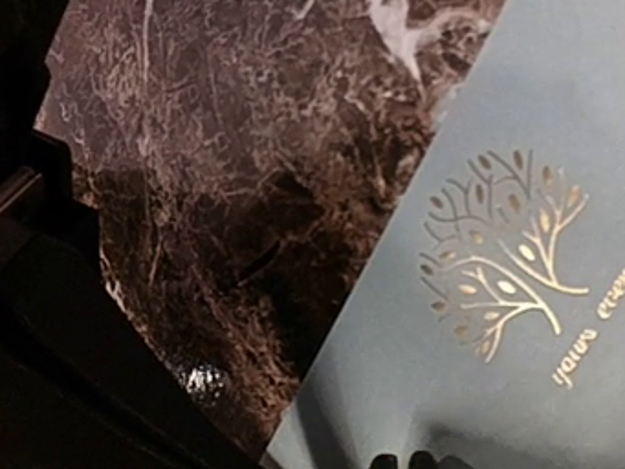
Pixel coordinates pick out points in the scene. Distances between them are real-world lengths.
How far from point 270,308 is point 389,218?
0.128 feet

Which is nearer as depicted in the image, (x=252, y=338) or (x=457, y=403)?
(x=457, y=403)

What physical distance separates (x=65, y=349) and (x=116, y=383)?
1.0 centimetres

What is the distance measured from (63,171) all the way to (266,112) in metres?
0.050

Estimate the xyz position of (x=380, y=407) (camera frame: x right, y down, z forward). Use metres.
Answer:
(0.011, 0.031, 0.108)

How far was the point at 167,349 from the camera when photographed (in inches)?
6.71

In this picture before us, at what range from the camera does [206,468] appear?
0.332 feet

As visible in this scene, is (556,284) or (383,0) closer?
(556,284)

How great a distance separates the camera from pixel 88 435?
94 millimetres

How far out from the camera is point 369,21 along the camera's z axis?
0.111m

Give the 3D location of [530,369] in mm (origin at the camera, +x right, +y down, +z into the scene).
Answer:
(31, 20, 85)

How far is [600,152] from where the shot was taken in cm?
7.7

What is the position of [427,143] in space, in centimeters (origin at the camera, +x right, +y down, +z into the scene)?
(1.9, -1.5, 10.1)

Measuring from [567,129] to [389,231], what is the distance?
37 mm

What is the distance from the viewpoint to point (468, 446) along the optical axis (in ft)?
0.307

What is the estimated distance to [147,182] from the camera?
0.589 feet

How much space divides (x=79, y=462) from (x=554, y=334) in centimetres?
7.4

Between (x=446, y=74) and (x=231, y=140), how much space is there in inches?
2.45

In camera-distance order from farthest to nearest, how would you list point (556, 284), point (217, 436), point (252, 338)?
point (252, 338), point (217, 436), point (556, 284)

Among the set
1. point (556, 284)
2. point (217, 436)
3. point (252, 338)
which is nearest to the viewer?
point (556, 284)

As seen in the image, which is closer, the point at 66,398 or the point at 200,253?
the point at 66,398

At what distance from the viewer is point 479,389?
3.64 inches

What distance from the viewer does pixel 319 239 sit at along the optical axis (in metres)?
0.121
